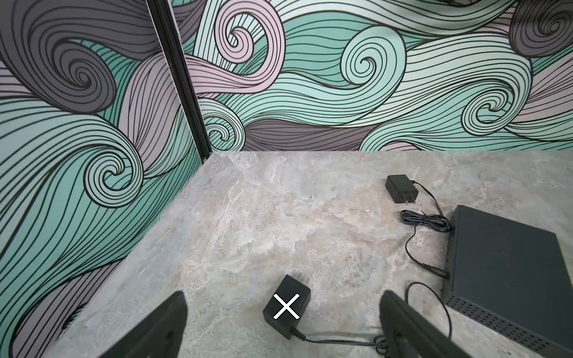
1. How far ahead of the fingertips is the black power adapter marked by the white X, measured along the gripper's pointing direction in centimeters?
8.0 cm
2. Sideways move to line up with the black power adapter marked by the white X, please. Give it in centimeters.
right by 0.7 cm
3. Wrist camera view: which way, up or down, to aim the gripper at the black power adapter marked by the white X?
down
